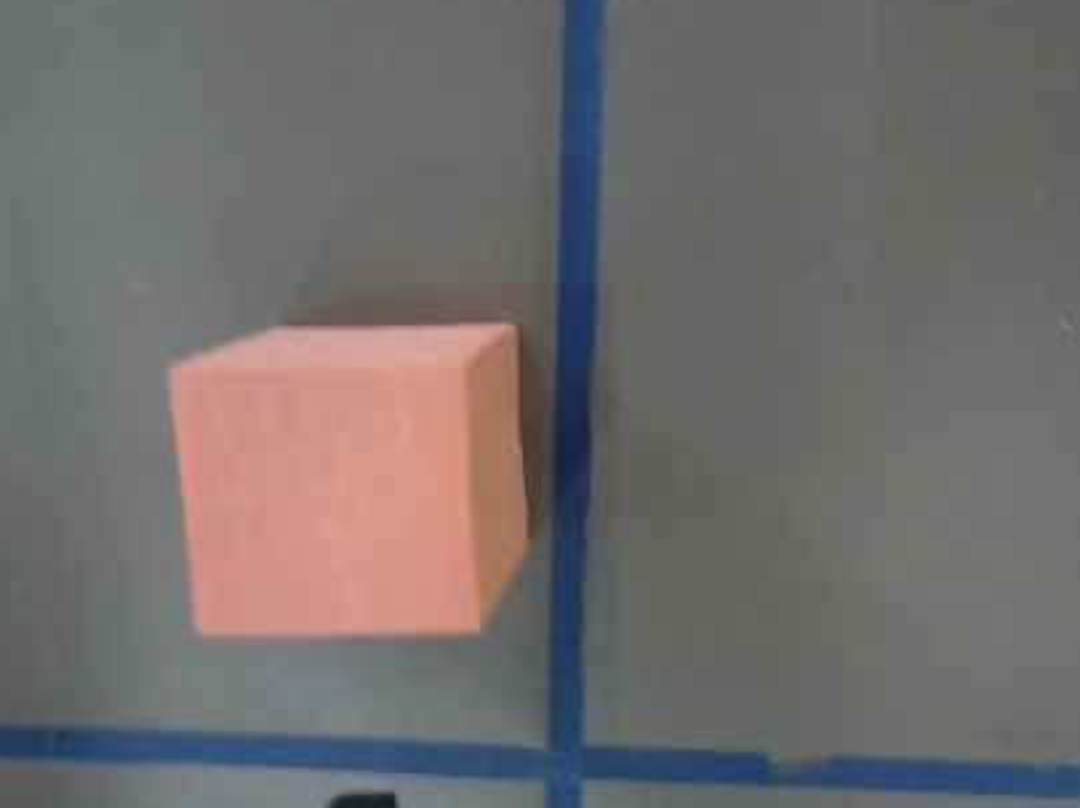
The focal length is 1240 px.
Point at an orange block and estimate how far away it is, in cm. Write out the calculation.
Position in the image: (348, 454)
Edges: (181, 484), (520, 479)
Size in the image = √((520 - 181)² + (484 - 479)²) = 339 px
Real size ≈ 7.5 cm
Distance = focal length · real size / size in the image = 1240 · 7.5 / 339 = 27.4 cm
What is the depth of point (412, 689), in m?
0.326
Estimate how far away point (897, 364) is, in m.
0.305
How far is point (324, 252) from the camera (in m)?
0.305
